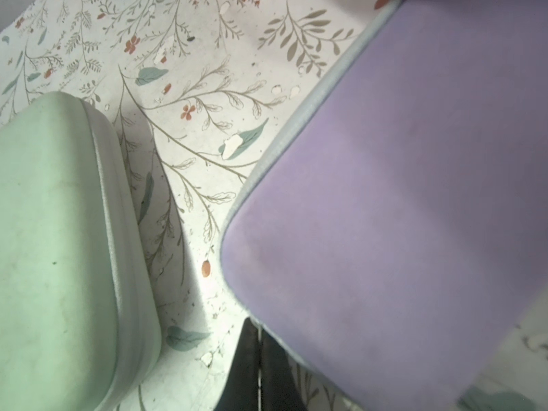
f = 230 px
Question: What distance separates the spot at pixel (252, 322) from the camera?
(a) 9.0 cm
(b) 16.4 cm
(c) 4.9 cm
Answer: (a)

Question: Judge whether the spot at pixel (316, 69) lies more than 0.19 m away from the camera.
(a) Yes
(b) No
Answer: (b)

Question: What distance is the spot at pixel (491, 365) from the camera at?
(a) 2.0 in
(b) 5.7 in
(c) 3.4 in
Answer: (c)

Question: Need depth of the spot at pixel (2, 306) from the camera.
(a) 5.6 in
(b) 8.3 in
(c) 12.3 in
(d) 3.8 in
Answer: (d)

